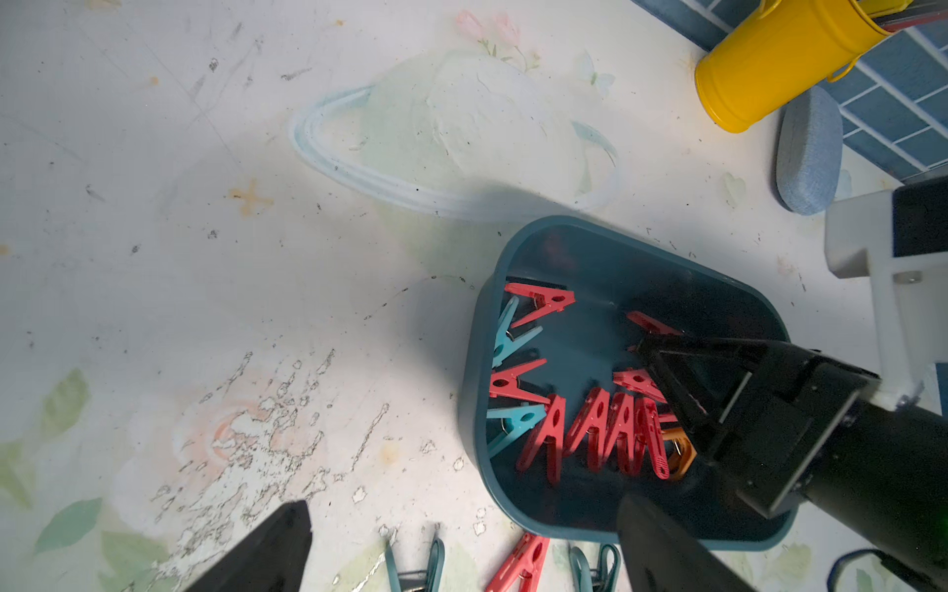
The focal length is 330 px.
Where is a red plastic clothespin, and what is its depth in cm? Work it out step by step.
Pixel: (590, 420)
Opposite edges: (571, 426), (606, 431)
Apparent size = √((606 − 571)² + (431 − 426)²) = 35 px
True size ≈ 2.6 cm
Distance = focal length × true size / apparent size = 330 × 2.6 / 35 = 24.5 cm
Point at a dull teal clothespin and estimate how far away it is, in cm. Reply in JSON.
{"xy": [505, 346], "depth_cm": 22.8}
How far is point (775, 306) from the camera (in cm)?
35.4
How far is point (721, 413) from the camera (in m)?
0.17
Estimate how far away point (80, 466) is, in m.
0.16
